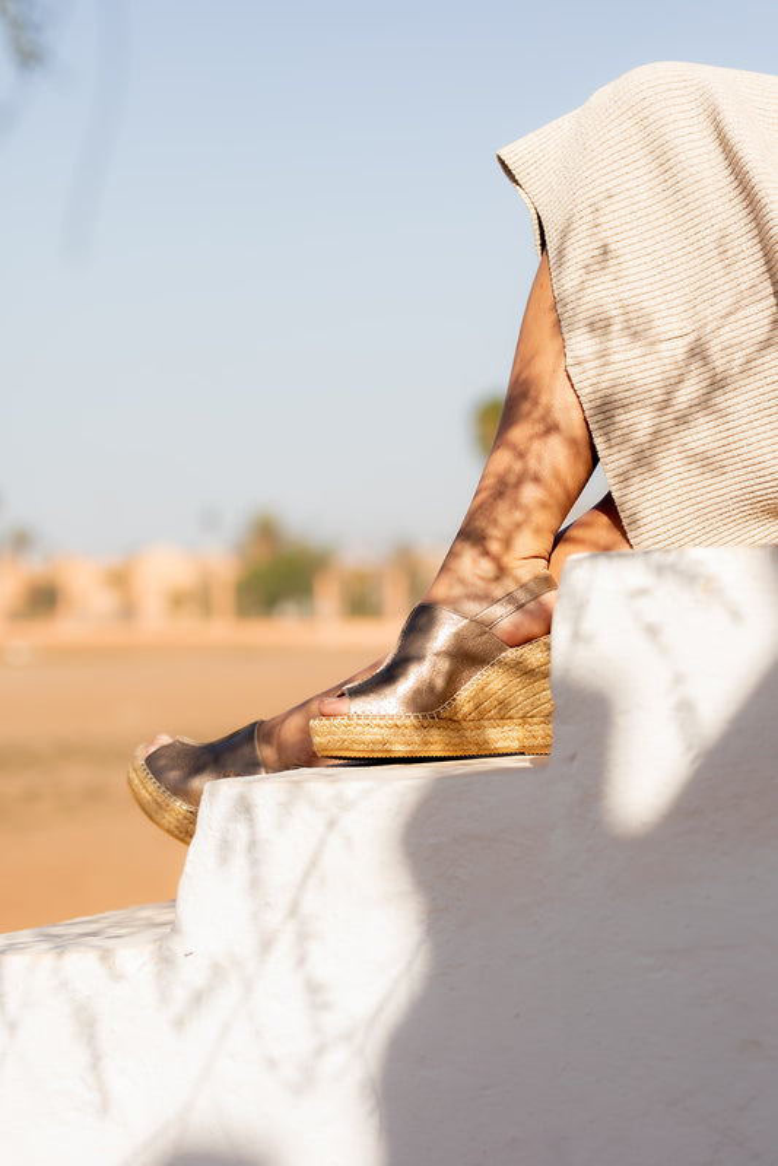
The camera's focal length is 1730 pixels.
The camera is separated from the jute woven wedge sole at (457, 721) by 1.32 m.
